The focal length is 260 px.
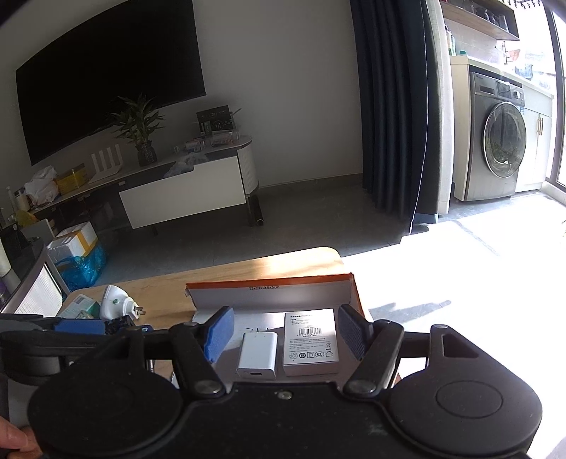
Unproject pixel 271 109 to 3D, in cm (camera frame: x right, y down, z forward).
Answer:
(-7.2, -77.1, 132.6)

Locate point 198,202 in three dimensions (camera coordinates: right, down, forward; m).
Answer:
(-0.382, -0.204, 1.125)

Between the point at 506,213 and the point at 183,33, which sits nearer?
the point at 183,33

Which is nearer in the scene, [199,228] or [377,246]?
[377,246]

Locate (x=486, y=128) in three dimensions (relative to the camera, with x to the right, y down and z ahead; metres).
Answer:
(1.108, -0.657, 1.014)

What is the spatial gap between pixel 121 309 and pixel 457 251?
1.169 metres

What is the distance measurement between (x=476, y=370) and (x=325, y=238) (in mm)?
1127

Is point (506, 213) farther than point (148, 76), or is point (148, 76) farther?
point (506, 213)

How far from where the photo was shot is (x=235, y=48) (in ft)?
3.623

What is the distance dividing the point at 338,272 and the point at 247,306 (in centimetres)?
14.5

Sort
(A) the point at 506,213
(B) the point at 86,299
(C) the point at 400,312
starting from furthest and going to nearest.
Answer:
1. (A) the point at 506,213
2. (C) the point at 400,312
3. (B) the point at 86,299

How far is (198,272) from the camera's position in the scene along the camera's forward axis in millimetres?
442

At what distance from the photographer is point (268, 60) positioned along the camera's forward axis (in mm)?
1164

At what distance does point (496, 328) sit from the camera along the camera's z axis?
24.52 inches

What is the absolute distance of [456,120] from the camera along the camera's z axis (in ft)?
3.641

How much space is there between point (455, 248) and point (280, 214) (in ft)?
2.960

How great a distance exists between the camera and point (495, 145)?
1078 mm

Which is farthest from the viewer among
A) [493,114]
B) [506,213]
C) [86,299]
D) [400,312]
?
[506,213]

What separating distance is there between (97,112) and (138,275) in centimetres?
99.1

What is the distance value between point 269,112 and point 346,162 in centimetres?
55.9

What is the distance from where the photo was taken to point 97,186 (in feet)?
3.602

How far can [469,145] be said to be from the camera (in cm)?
109.7

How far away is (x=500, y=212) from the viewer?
1165 millimetres
